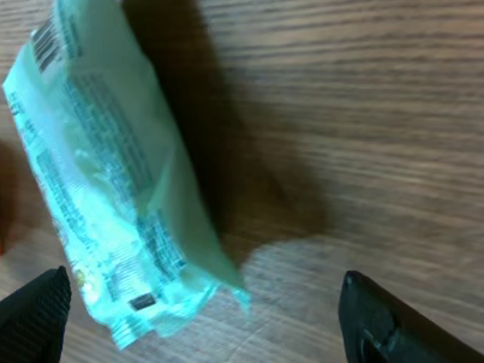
Q1. Pulling a blind down over this picture from the top, which disappears first: the barcode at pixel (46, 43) or the pale green wipes pack?
A1. the barcode

Q2. To spot the barcode near the end of an edge-to-edge sweep of the photo, should the sweep begin at the left or right edge?
A2. right

